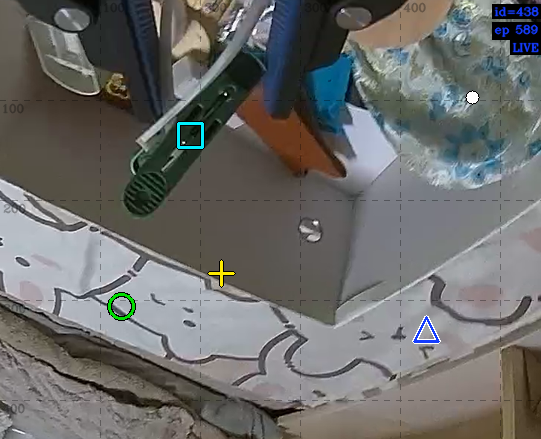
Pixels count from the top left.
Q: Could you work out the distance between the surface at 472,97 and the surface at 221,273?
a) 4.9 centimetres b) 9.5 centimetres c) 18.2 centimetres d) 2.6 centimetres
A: c
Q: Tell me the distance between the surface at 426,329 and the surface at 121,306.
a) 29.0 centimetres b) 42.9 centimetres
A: b
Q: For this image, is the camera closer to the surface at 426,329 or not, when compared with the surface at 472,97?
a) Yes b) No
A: b
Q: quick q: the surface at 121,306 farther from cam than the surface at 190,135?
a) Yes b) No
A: a
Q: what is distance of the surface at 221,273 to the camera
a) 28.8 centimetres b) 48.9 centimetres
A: a
